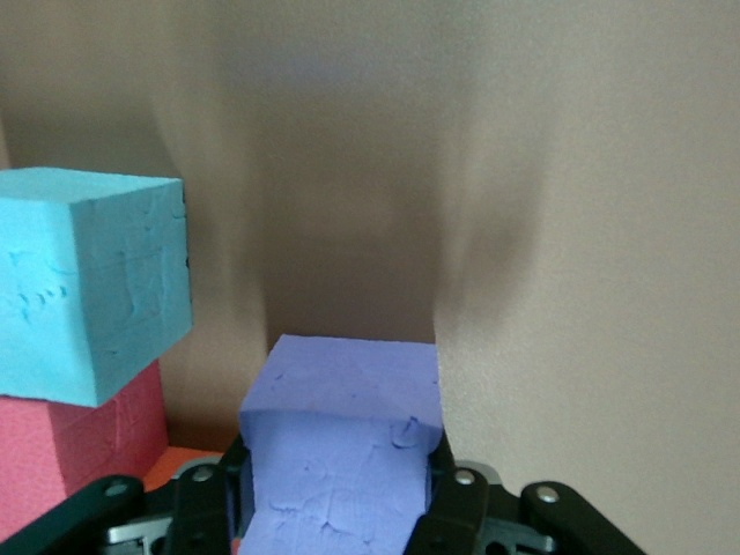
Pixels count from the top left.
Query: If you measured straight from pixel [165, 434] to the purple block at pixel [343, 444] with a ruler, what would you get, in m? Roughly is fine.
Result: around 0.12 m
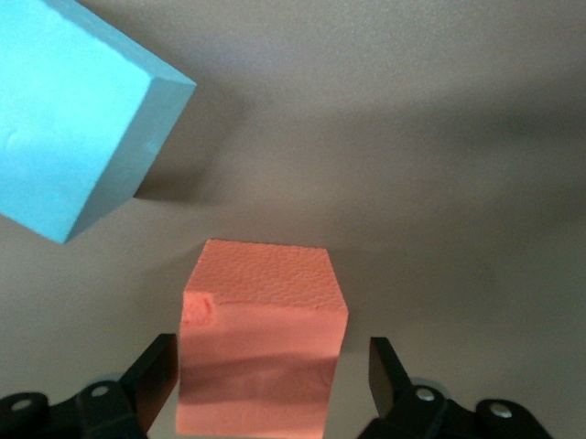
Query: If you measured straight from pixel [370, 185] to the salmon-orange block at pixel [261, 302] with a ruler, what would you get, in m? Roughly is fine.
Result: around 0.08 m
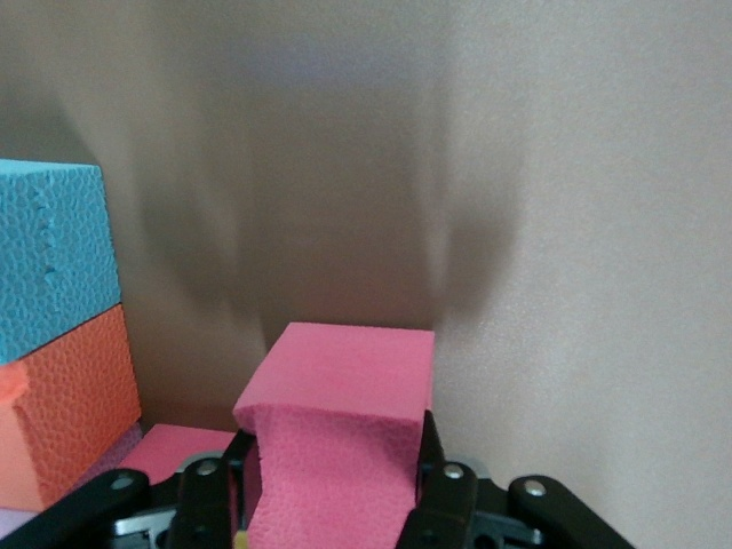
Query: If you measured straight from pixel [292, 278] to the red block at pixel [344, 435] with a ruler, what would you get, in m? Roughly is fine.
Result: around 0.07 m
